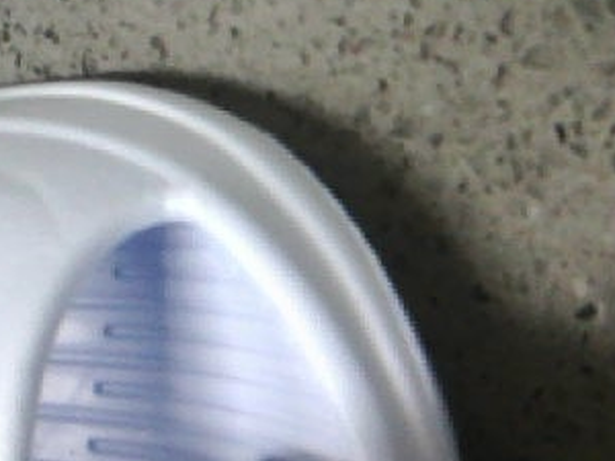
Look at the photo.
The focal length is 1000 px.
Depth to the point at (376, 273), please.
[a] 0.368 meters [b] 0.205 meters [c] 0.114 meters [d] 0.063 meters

c

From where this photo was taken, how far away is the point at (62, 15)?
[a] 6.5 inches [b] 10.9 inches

a

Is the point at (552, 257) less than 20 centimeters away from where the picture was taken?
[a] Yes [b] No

a

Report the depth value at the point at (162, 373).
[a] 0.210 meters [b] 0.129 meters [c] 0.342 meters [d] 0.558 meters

b

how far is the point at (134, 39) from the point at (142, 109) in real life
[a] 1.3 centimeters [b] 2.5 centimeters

b

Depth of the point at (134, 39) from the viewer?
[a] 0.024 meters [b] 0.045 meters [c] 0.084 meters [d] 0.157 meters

d

